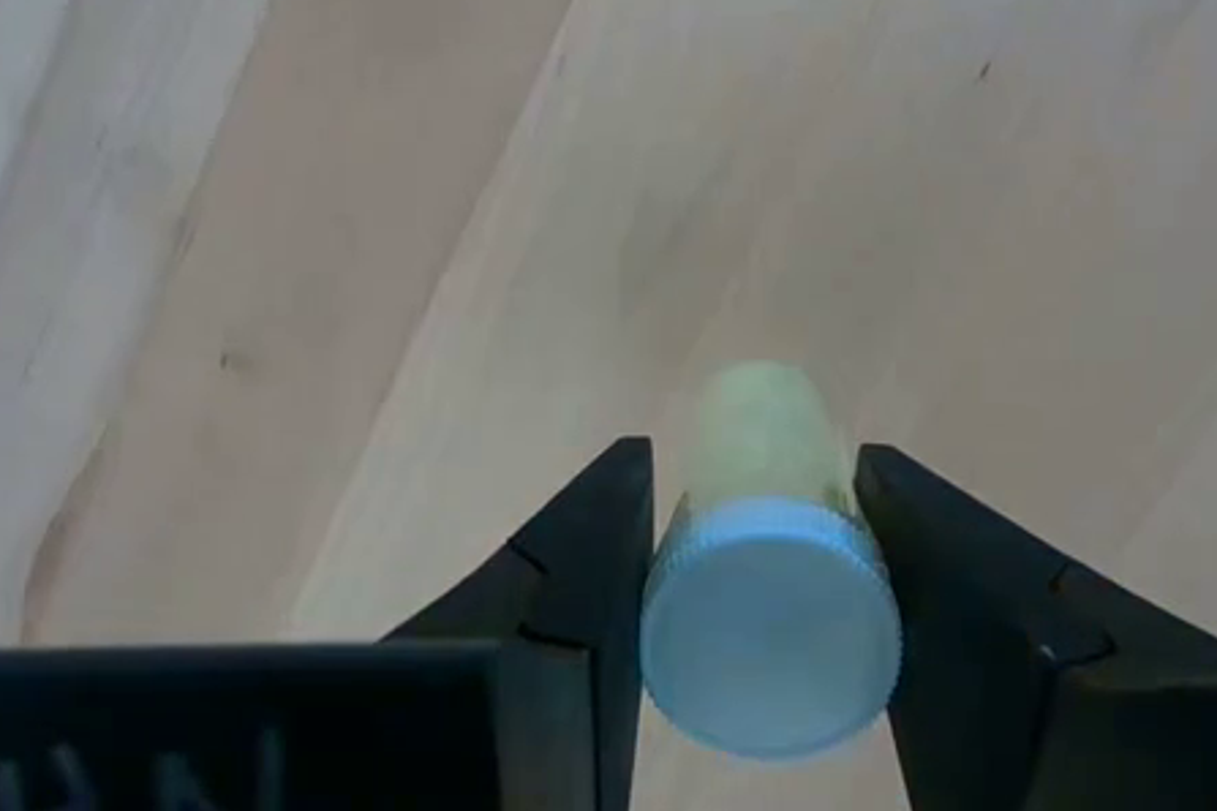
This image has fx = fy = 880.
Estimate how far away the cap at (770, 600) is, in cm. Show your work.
Actual span ~ 2.5 cm
Endpoints: (770, 499), (770, 757)
Apparent span = 757 - 499 = 258 px
Distance = focal length * actual span / apparent span = 880 * 2.5 / 258 = 8.5 cm
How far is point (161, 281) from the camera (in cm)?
16.7
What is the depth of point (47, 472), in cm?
17.7
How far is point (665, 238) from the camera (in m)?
0.16
